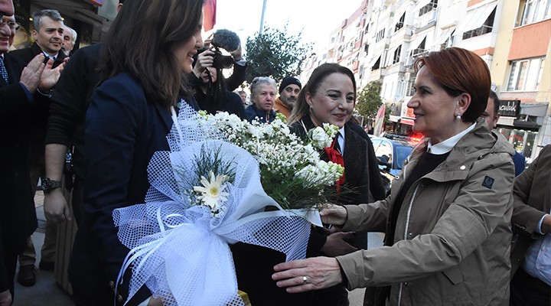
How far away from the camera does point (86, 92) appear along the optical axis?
2092 millimetres

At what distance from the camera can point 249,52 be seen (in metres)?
11.9

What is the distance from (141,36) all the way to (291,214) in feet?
2.93

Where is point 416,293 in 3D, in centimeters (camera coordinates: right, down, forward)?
(66, 66, 177)

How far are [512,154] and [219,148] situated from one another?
144 cm

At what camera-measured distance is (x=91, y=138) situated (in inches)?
50.6

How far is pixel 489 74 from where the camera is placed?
1925 mm

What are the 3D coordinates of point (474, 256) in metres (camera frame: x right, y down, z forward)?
(0.91, 0.48, 1.74)

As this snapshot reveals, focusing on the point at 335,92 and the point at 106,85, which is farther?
the point at 335,92

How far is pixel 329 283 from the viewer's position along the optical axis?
56.4 inches

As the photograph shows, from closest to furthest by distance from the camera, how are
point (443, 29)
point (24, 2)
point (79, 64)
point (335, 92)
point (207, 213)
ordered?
1. point (207, 213)
2. point (79, 64)
3. point (335, 92)
4. point (24, 2)
5. point (443, 29)

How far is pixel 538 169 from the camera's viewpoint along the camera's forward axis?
2457 mm

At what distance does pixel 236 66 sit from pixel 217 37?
1.28 ft

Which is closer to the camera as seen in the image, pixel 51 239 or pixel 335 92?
pixel 335 92

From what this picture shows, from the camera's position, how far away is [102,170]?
4.19ft

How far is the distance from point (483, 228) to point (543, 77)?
21209 millimetres

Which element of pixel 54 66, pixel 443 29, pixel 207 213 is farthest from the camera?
pixel 443 29

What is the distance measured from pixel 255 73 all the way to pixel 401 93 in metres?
27.3

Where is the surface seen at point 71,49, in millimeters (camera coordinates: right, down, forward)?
(-2581, -1312, 4785)

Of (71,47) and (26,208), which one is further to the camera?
(71,47)

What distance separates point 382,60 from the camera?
4078 cm

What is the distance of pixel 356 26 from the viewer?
2351 inches

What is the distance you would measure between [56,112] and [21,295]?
1.98 metres
